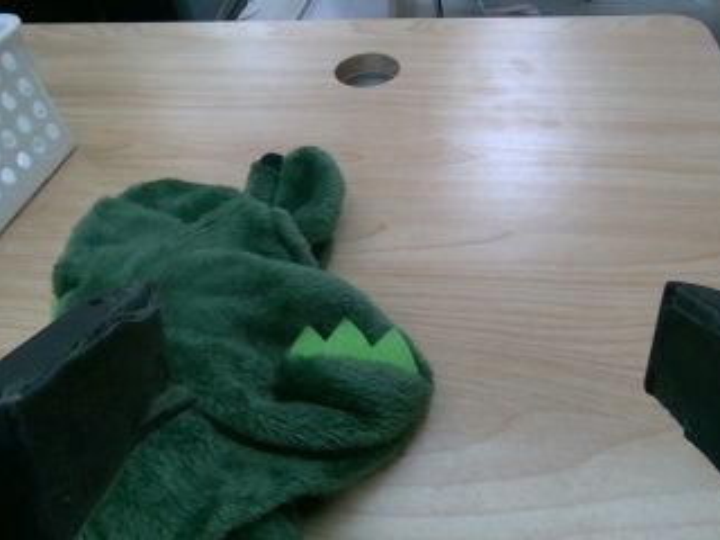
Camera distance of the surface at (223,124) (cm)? about 33.9 centimetres
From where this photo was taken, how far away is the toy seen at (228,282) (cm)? about 18.2 centimetres
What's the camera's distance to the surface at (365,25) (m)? about 0.414 metres
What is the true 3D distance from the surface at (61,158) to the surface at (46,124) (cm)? about 2.4 centimetres
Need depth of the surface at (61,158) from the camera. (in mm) about 326 millimetres
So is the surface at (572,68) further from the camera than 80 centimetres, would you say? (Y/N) N
